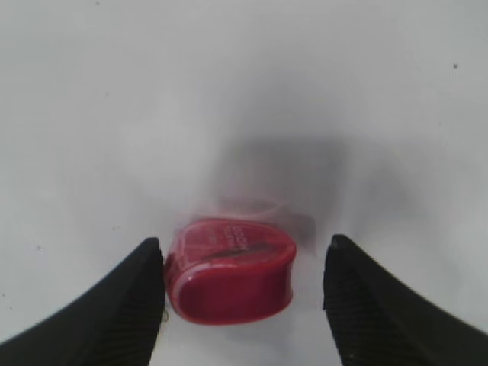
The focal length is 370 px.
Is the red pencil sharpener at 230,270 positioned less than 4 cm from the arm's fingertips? yes
